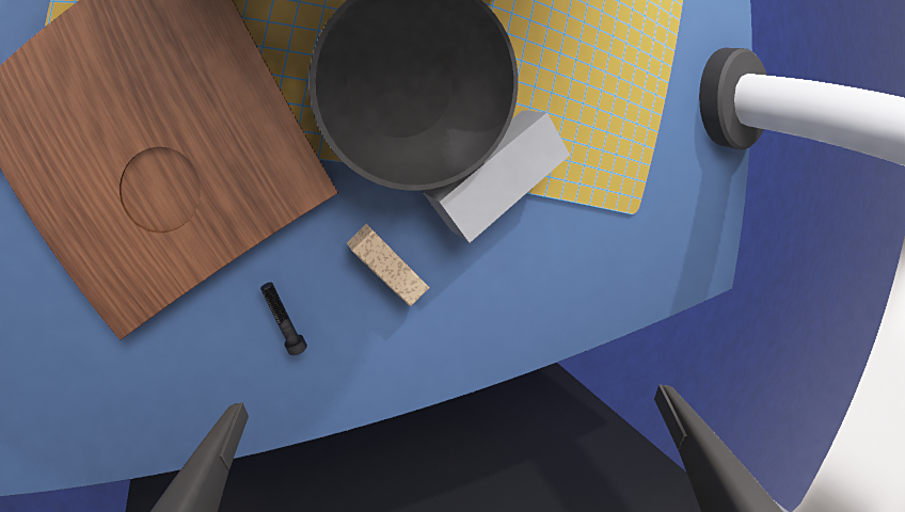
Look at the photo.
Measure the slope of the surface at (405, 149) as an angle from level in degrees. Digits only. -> 34
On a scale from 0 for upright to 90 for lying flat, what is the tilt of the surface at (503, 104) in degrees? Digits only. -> 7
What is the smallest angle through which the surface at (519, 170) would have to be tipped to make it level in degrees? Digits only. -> 0
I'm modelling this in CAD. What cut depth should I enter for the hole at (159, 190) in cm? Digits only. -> 0.4
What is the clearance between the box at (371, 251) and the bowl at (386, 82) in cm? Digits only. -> 3.0
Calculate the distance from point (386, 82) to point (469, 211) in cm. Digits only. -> 8.3
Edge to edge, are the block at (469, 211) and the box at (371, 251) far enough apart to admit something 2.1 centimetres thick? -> yes
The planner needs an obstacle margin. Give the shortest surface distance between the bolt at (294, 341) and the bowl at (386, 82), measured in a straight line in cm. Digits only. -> 7.9
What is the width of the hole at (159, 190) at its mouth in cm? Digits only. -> 4.3
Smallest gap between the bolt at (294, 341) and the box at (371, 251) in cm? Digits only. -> 4.7
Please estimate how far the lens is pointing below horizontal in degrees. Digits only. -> 60
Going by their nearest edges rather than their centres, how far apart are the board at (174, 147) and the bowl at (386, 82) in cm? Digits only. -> 1.1
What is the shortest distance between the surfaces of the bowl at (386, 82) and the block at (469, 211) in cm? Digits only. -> 0.5
